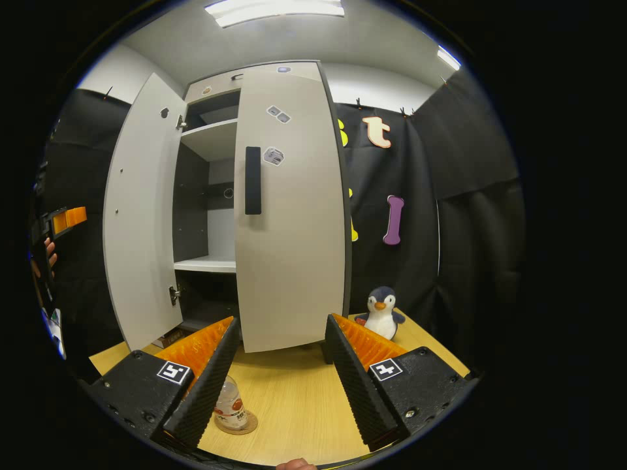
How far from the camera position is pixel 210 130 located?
0.471m

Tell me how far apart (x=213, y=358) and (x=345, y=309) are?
0.389 meters

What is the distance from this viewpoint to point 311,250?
0.397 meters

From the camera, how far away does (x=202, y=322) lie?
0.512 m

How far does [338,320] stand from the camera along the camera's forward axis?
13.5cm

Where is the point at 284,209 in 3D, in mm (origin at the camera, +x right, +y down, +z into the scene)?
(-54, -55, 376)

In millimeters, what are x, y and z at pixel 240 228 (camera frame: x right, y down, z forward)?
(-130, -14, 338)

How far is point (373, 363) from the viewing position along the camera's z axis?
77 mm

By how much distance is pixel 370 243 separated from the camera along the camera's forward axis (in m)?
0.985

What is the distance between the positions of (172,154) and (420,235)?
4.016 feet

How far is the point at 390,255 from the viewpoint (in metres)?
0.997

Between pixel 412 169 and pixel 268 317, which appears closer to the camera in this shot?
pixel 268 317

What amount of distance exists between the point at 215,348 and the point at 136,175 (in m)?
0.504

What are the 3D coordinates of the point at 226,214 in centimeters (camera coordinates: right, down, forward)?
(-36.7, -10.6, 79.3)

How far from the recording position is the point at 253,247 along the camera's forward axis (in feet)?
1.138

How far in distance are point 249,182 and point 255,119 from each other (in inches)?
7.31

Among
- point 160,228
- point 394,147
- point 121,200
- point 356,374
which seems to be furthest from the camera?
point 394,147

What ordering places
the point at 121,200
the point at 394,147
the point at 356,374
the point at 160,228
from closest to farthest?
the point at 356,374 < the point at 121,200 < the point at 160,228 < the point at 394,147

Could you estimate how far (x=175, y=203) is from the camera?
0.514 metres

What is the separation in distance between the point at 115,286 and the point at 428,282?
4.526ft

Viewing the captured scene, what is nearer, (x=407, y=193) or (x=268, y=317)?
(x=268, y=317)

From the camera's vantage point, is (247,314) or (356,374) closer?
(356,374)

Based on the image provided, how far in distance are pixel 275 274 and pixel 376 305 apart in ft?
1.196
